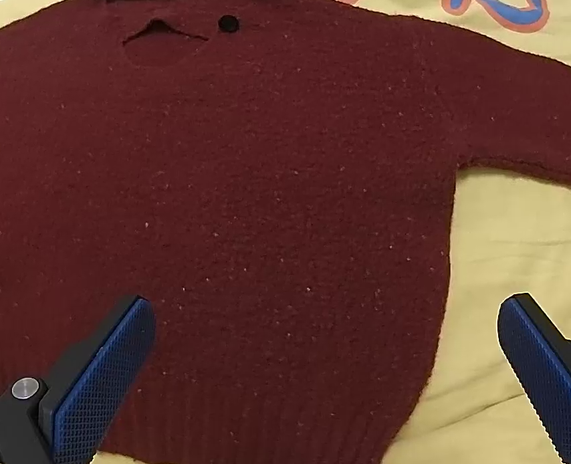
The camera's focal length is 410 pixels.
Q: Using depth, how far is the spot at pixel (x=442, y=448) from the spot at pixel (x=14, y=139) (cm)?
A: They're about 45.2 cm apart.
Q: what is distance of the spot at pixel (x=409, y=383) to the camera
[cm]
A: I'd estimate 25.9 cm.
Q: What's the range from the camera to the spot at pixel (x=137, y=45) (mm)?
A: The camera is 365 mm from the spot at pixel (x=137, y=45).
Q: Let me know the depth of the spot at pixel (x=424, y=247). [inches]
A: About 11.4 in.
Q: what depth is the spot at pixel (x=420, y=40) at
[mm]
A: About 347 mm.
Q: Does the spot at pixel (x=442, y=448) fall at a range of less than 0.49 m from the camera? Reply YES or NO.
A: YES
